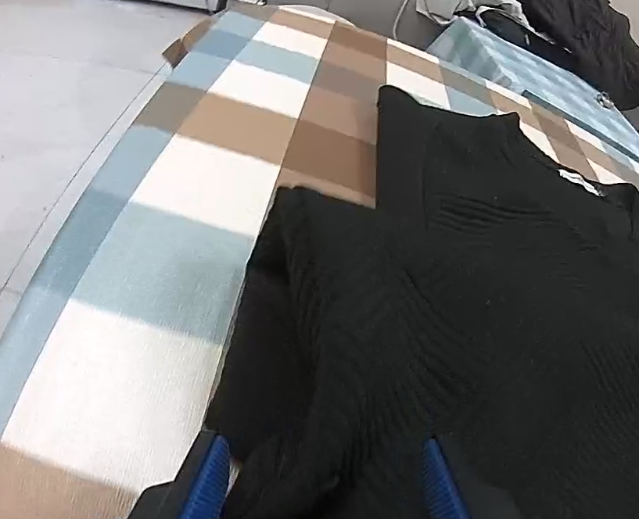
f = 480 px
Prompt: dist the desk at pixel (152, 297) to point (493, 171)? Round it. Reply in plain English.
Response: Measured point to point, the desk at pixel (152, 297) and point (493, 171) are 12 inches apart.

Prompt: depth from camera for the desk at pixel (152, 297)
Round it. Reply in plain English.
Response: The photo places the desk at pixel (152, 297) at a depth of 8 inches.

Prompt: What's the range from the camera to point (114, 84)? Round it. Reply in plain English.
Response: From the viewpoint of this photo, point (114, 84) is 51 inches away.

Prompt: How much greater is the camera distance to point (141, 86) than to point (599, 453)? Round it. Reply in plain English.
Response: Taking point (599, 453) as the reference, point (141, 86) is farther away by 45 inches.

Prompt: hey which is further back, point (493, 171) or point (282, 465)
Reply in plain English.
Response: Of point (493, 171) and point (282, 465), the camera is farther from point (493, 171).

